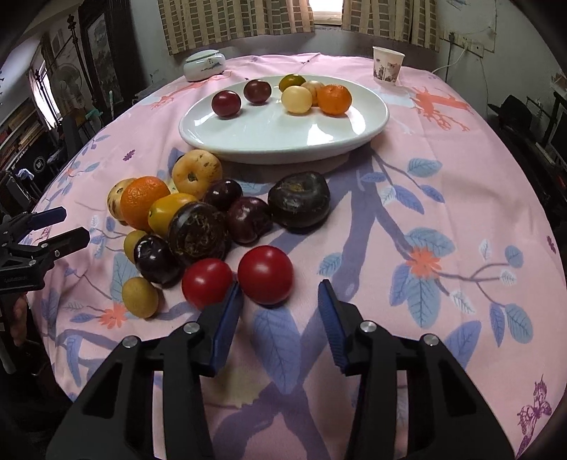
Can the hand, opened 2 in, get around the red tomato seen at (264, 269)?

Yes

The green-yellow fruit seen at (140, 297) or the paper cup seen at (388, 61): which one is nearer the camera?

The green-yellow fruit

